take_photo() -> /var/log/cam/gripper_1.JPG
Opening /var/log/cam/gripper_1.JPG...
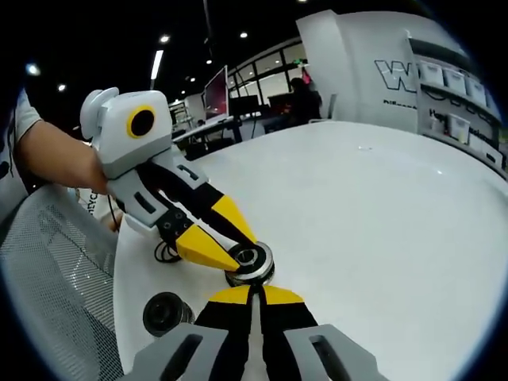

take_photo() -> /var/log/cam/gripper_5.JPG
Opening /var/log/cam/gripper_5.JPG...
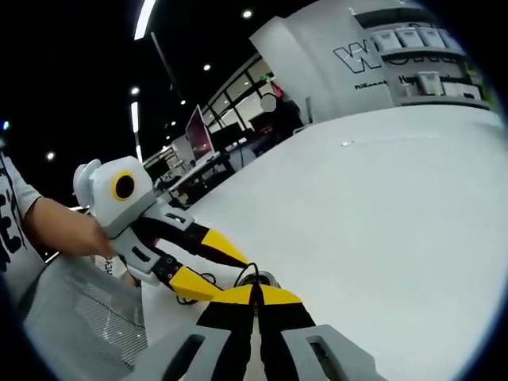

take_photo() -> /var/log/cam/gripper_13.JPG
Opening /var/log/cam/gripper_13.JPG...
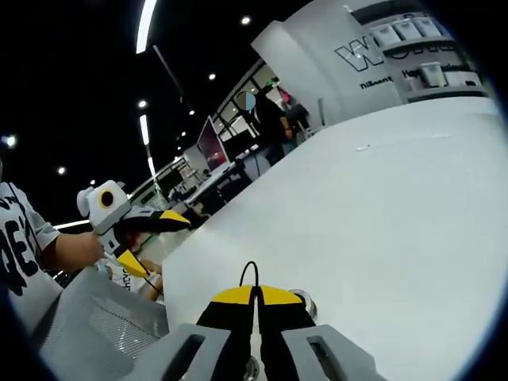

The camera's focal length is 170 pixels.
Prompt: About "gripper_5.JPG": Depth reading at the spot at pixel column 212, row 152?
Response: About 26.2 inches from the camera.

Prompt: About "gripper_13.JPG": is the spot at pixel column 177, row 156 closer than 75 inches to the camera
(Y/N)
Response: N

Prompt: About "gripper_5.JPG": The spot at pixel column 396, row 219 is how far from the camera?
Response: Somewhere near 5.1 inches.

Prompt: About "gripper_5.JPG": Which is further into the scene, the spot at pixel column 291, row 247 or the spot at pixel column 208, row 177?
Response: Probably the spot at pixel column 208, row 177.

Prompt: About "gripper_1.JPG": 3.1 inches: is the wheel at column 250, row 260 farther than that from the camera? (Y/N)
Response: Y

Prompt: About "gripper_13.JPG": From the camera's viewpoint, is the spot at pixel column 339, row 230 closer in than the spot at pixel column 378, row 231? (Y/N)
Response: N

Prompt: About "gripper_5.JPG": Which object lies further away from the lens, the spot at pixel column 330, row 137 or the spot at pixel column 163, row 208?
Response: The spot at pixel column 330, row 137, it's more distant.

